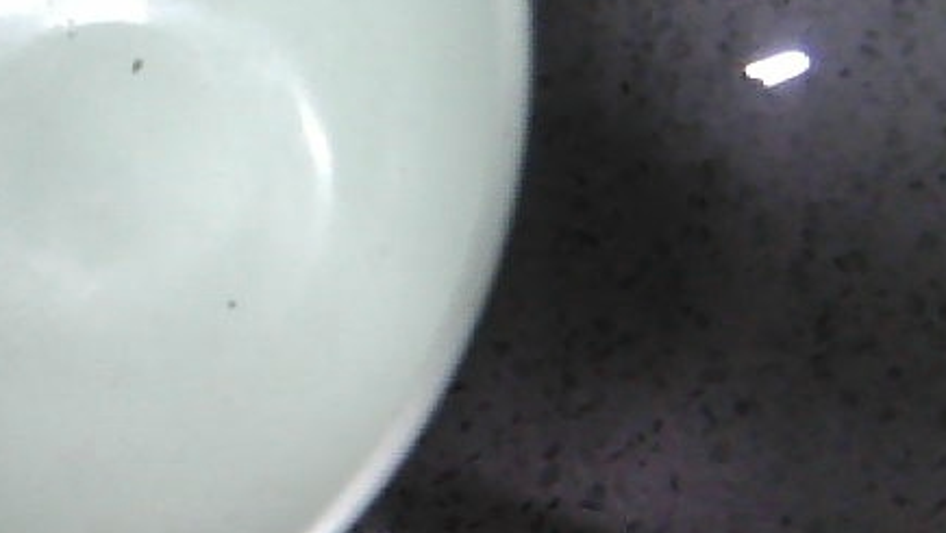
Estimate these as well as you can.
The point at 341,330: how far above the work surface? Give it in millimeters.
15 millimetres
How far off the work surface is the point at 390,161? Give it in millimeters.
18 millimetres
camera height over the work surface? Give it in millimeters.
154 millimetres
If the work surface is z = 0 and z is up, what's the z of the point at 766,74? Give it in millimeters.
0 millimetres
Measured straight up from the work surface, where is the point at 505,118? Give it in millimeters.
53 millimetres
